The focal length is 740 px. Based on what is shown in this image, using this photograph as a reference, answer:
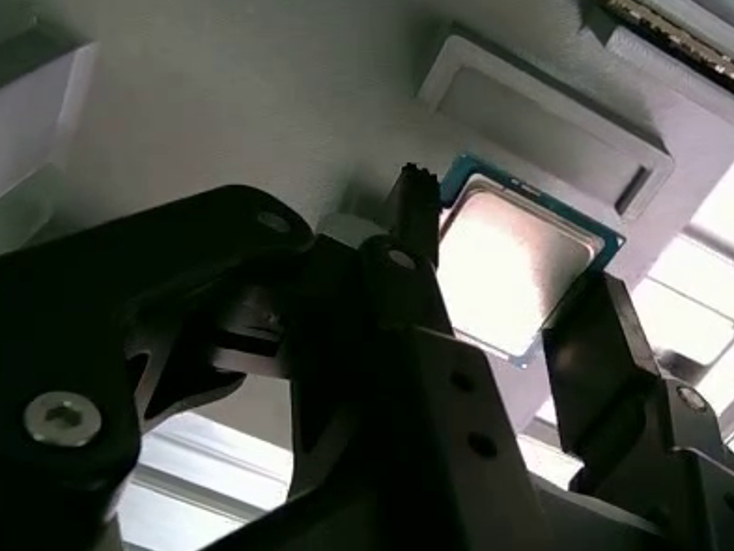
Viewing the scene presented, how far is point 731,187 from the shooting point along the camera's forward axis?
0.590 feet

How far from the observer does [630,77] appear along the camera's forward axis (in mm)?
162

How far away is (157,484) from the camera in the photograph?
0.840ft

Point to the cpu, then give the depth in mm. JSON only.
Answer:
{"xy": [512, 260], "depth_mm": 149}

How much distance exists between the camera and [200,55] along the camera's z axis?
6.77 inches

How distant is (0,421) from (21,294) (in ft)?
0.063

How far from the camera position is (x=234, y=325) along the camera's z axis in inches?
4.39

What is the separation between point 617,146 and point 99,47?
0.117 meters

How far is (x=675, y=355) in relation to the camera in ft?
0.683

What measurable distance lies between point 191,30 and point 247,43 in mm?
12

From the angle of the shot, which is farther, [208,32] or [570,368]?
[208,32]

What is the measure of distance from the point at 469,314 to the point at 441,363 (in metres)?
0.065

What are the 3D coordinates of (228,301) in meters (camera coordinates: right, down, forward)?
(-0.020, 0.004, 0.110)

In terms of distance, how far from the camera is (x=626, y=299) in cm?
14.6

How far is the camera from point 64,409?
0.238ft

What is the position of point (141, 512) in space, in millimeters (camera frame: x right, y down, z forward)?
(-77, 82, 260)

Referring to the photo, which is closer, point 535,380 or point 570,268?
point 570,268

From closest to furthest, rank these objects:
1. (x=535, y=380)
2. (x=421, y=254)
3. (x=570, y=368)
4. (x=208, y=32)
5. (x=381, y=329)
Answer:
1. (x=381, y=329)
2. (x=421, y=254)
3. (x=570, y=368)
4. (x=208, y=32)
5. (x=535, y=380)
